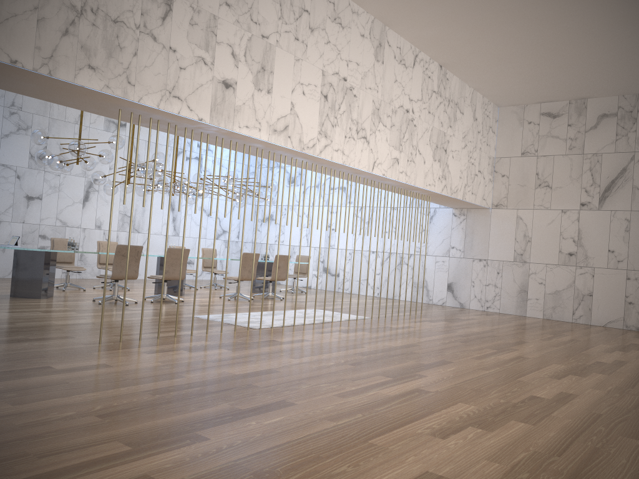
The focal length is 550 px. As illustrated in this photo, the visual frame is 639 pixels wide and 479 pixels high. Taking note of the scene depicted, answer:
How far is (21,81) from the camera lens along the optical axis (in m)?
5.17

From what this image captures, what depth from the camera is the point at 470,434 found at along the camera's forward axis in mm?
3668

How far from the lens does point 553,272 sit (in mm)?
12527

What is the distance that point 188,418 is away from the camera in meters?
3.55

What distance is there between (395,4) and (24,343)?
22.5 ft

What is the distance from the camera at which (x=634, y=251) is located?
11577 millimetres

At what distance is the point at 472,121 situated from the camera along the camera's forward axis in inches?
485

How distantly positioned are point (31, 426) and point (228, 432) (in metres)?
1.12

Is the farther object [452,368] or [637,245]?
[637,245]

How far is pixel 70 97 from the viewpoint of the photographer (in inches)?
222

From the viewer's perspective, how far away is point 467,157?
12.2 meters

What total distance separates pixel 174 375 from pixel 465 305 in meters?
10.3

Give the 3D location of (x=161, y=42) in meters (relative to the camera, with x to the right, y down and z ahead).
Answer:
(-1.66, -2.07, 5.81)

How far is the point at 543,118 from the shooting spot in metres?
12.9

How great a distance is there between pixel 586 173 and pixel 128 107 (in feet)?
33.4

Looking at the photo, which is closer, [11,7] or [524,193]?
[11,7]

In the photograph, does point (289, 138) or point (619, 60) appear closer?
point (289, 138)

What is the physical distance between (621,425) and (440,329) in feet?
16.3

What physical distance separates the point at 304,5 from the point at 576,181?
7.84 metres

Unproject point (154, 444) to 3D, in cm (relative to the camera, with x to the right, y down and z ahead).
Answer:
(-91, 113, 305)

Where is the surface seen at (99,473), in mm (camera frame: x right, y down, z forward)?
(-1044, 1109, 2627)

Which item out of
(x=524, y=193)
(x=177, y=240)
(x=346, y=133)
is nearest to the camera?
(x=346, y=133)

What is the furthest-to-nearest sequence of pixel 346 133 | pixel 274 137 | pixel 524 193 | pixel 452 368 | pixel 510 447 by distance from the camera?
pixel 524 193 → pixel 346 133 → pixel 274 137 → pixel 452 368 → pixel 510 447
